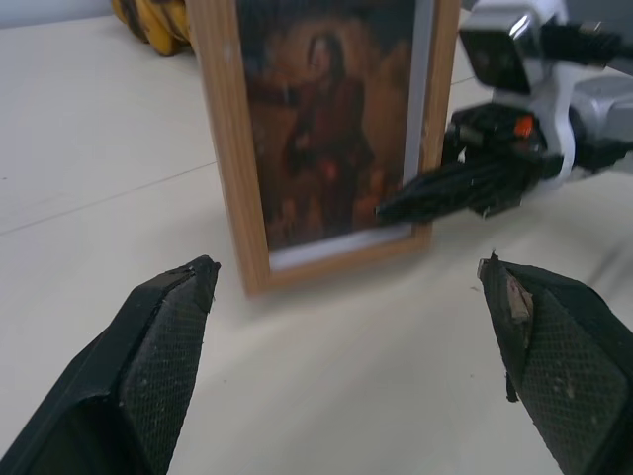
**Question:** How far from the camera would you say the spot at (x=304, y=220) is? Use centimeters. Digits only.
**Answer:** 20.6

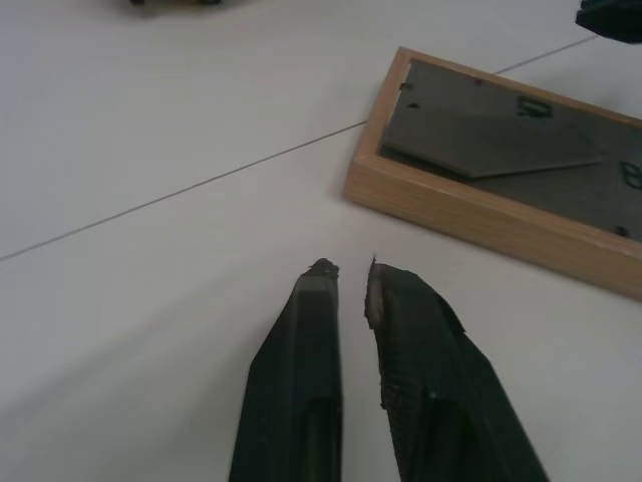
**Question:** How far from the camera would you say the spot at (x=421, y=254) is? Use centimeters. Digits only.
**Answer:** 17.3

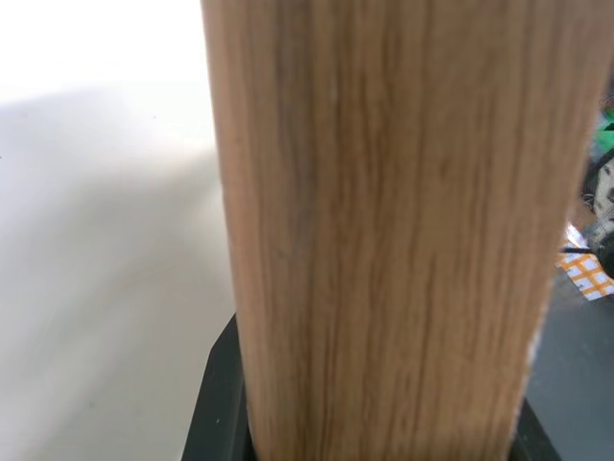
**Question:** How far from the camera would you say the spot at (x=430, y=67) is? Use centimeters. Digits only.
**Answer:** 4.6

